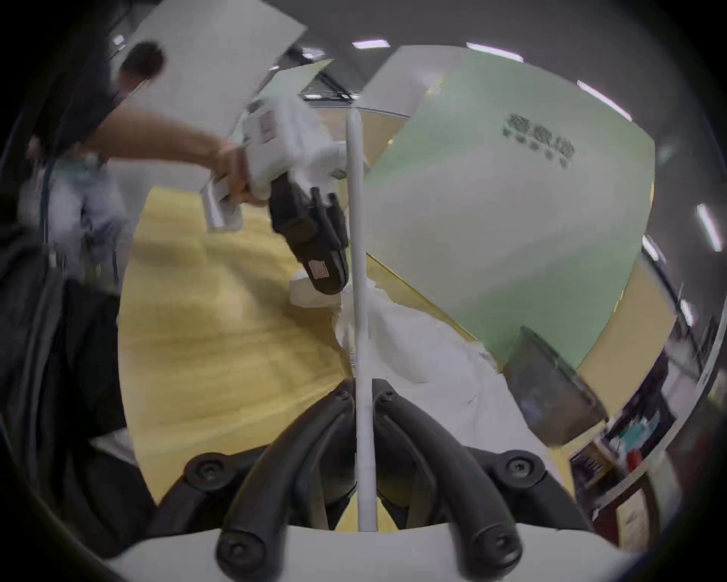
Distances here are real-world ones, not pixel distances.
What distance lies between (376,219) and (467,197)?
37.7 cm

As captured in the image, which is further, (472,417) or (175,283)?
(472,417)

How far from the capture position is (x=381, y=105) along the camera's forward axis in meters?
0.875

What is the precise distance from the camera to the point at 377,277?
0.674 m

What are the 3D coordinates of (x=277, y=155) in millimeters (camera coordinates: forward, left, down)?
(155, 75, -119)

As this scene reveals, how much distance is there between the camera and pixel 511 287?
60.4 cm

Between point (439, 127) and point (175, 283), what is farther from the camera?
point (439, 127)

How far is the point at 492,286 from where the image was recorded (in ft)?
2.093

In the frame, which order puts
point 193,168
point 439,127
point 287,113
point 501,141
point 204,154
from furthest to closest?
1. point 193,168
2. point 439,127
3. point 501,141
4. point 204,154
5. point 287,113

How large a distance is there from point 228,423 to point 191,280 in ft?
0.625

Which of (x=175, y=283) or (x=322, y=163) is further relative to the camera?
(x=175, y=283)

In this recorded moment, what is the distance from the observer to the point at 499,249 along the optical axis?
0.624 metres

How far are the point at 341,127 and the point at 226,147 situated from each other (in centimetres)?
112.0

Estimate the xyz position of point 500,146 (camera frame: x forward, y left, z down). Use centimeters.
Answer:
(59.5, -52.6, -55.8)

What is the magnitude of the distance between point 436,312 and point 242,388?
628 mm

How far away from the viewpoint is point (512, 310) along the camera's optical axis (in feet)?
1.968

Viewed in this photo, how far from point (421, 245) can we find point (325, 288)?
632 millimetres

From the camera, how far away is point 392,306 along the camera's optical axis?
1.524 ft

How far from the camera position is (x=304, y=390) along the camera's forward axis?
7.67 inches

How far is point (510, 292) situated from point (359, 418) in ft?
2.352

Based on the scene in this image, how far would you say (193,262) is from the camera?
246 millimetres

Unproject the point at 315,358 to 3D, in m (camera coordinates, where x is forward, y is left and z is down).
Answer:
(0.241, 0.057, 0.078)

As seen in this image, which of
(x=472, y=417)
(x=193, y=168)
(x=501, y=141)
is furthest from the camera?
(x=193, y=168)
